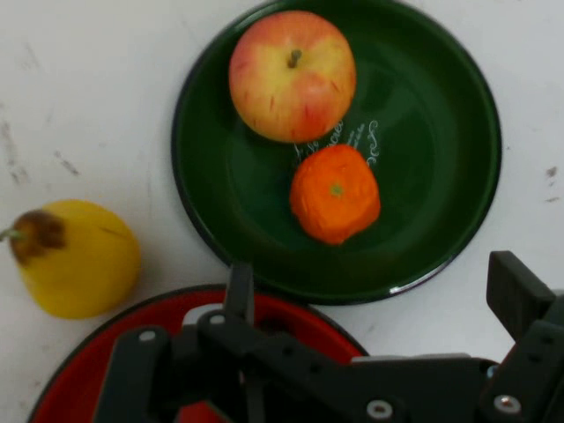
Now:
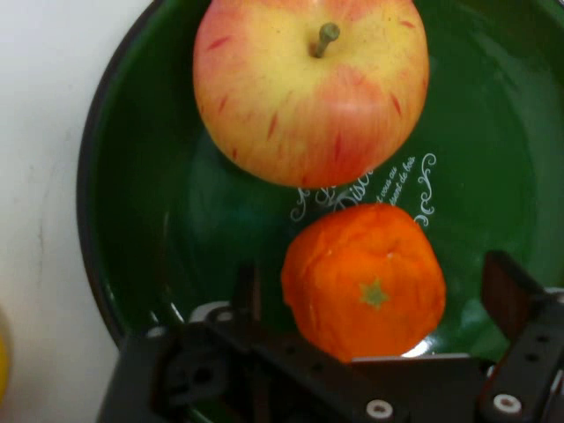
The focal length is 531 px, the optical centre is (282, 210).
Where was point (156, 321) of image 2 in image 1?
[220, 224]
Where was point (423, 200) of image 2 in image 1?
[371, 148]
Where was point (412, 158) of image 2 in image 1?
[363, 124]
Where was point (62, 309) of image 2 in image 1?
[165, 228]
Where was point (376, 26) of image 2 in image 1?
[321, 48]
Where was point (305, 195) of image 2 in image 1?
[300, 151]
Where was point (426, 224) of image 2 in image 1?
[374, 162]
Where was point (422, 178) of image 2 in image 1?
[370, 135]
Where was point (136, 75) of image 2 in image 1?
[197, 91]
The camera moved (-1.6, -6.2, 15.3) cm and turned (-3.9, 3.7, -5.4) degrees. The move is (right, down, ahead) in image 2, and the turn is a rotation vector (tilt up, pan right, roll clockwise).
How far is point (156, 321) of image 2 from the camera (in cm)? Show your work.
Match in image 1: (220, 224)
Lens distortion: small
Without the rotation = (220, 224) rotated by (3.9, -3.7, 5.4) degrees = (186, 180)
Disparity in y = 180 - 321 = -141 px
Pixels from centre = 180 - 210 = -30 px
Depth = (focal length × move down - pixels from centre × move ahead) / disparity = (531 × (-6.2) - (-30) × 15.3) / (-141) = (-3292.2 - (-459)) / (-141) = -2833.2 / (-141) = 20.1 cm
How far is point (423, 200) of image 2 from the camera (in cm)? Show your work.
Match in image 1: (371, 148)
Lens distortion: small
Without the rotation = (371, 148) rotated by (3.9, -3.7, 5.4) degrees = (344, 119)
Disparity in y = 119 - 200 = -81 px
Pixels from centre = 119 - 210 = -91 px
Depth = (focal length × move down - pixels from centre × move ahead) / disparity = (531 × (-6.2) - (-91) × 15.3) / (-81) = (-3292.2 - (-1392.3)) / (-81) = -1899.9 / (-81) = 23.5 cm
